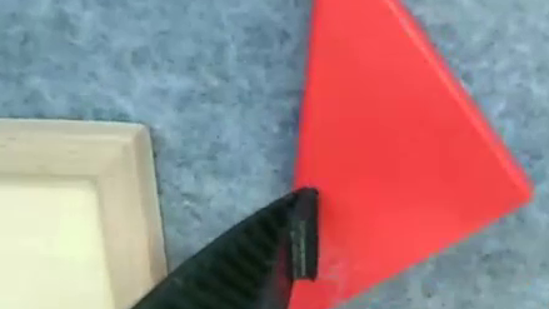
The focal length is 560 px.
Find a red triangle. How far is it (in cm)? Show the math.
Location: (409, 169)
Edge pixels: (300, 120), (493, 131)
Apparent size = sqrt((493 - 300)^2 + (131 - 120)^2) = 193 px
Physical size: about 4.0 cm
Depth = focal length * physical size / apparent size = 560 * 4.0 / 193 = 11.6 cm
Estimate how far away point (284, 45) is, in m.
0.118
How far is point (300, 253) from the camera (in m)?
0.109
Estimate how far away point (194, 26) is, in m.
0.117
